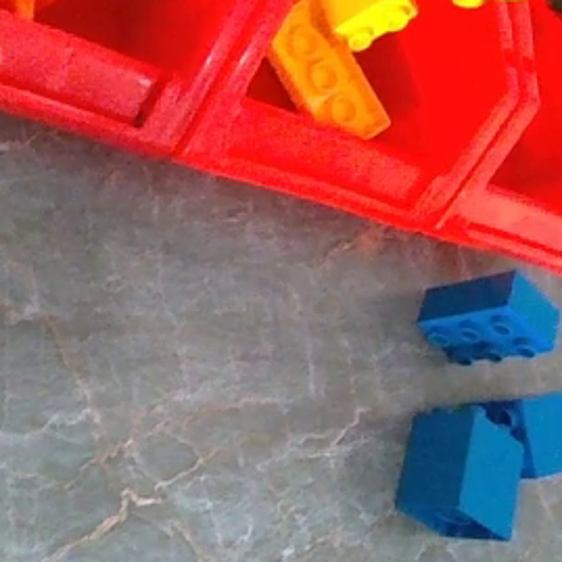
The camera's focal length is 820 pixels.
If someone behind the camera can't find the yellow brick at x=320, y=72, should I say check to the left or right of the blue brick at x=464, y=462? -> left
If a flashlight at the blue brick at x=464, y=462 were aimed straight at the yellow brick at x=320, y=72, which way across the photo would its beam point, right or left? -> left
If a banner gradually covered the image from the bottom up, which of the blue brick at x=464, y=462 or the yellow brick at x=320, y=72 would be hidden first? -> the blue brick
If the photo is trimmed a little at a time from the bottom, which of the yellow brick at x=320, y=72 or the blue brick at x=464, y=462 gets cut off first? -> the blue brick
